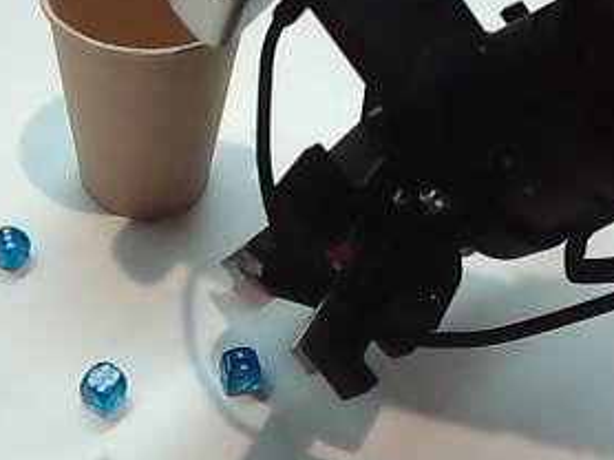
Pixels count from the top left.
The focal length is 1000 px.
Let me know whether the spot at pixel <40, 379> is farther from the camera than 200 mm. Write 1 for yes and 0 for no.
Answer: 1
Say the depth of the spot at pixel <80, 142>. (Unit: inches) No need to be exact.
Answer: about 14 in
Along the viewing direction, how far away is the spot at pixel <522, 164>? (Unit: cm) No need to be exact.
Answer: about 26 cm
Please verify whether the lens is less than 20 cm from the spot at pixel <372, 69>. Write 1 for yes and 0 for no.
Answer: 0
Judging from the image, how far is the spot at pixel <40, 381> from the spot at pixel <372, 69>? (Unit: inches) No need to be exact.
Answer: about 6 in
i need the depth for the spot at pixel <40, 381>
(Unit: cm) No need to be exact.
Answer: about 33 cm
